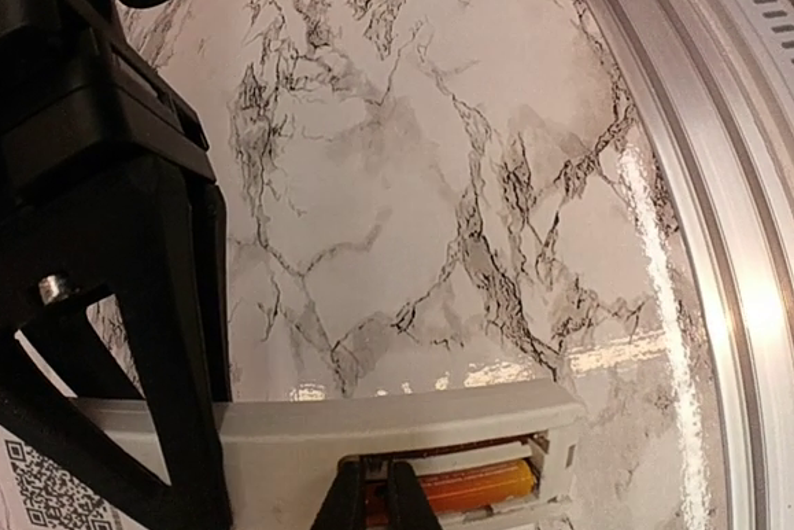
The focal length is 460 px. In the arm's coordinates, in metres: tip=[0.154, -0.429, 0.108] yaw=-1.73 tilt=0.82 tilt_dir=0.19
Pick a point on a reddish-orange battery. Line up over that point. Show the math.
Reddish-orange battery: pixel (465, 490)
Spot straight below the gripper: (377, 480)
Error right in the image ≈ 0.018 m
Error up in the image ≈ -0.004 m
Image right, in the arm's axes = (cos(yaw), sin(yaw)) = (cos(-1.73), sin(-1.73)) = (-0.159, -0.987)
Image up, in the arm's axes = (-sin(yaw), cos(yaw)) = (0.987, -0.159)
Move = error right × image right + error up × image up = 0.018 × (-0.159, -0.987) + (-0.004) × (0.987, -0.159) = (-0.007, -0.017) m
New position = tip + move = (0.154, -0.429) + (-0.007, -0.017) = (0.147, -0.446) m
Distance to move = √((-0.007)² + (-0.017)²) = 0.018 m
Lined up already (within 0.02 m)? 0.018 < 0.02, so yes
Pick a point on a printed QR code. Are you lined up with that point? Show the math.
Printed QR code: pixel (56, 501)
Spot straight below the gripper: (377, 480)
Error right in the image ≈ -0.067 m
Error up in the image ≈ -0.012 m
Image right, in the arm's axes = (cos(yaw), sin(yaw)) = (cos(-1.73), sin(-1.73)) = (-0.159, -0.987)
Image up, in the arm's axes = (-sin(yaw), cos(yaw)) = (0.987, -0.159)
Move = error right × image right + error up × image up = -0.067 × (-0.159, -0.987) + (-0.012) × (0.987, -0.159) = (-0.001, 0.068) m
New position = tip + move = (0.154, -0.429) + (-0.001, 0.068) = (0.153, -0.361) m
Distance to move = √((-0.001)² + 0.068²) = 0.068 m
Lined up (within 0.02 m)? 0.068 ≥ 0.02, so no
